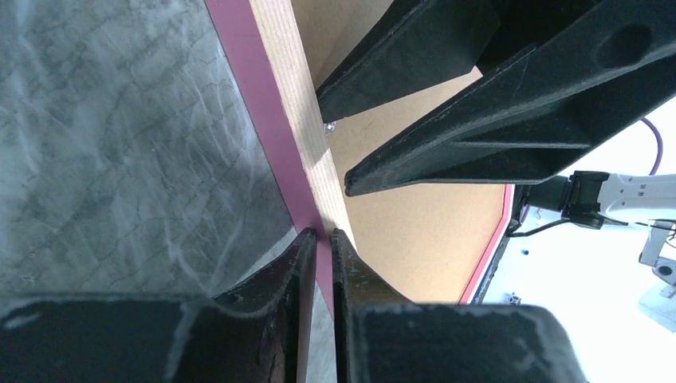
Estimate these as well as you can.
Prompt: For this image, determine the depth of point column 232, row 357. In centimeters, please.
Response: 4.4

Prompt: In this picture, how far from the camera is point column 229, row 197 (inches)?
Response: 4.9

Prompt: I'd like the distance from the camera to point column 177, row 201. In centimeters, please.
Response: 11.0

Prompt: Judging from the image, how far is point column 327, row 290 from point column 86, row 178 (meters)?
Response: 0.119

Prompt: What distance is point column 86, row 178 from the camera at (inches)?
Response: 3.5

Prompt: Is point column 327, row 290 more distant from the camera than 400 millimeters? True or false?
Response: false

